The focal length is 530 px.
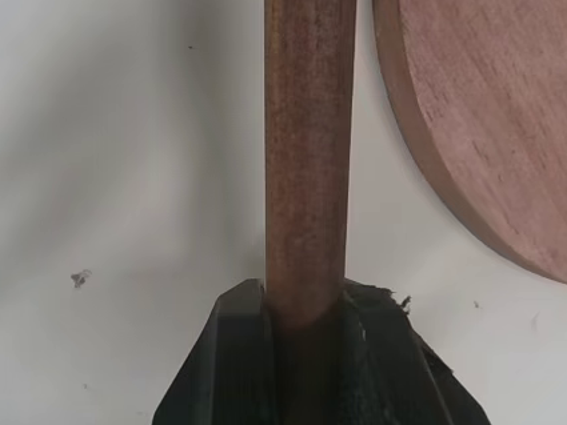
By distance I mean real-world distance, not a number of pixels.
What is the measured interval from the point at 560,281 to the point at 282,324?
0.08 m

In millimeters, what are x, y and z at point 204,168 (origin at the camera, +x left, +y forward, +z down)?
(17, 113, -9)

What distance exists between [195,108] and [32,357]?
65 mm

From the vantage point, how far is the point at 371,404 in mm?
67

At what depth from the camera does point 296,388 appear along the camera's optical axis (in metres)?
0.08

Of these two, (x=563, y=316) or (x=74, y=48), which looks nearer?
(x=74, y=48)

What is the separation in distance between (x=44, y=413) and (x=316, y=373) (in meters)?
0.07

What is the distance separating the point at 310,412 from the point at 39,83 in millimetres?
82

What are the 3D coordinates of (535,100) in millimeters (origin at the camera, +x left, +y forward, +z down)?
(-54, 117, -24)

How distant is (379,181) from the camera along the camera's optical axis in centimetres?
12.1

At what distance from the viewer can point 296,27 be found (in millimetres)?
73

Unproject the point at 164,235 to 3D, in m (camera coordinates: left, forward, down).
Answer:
(0.026, 0.113, 0.005)

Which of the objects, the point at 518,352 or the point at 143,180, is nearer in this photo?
the point at 143,180

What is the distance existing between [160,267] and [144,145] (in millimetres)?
26

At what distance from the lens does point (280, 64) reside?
2.96 inches

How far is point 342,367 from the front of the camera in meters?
0.08

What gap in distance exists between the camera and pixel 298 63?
0.07 m

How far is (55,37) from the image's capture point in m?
0.10

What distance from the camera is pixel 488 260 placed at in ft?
0.42

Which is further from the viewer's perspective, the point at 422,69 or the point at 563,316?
the point at 563,316
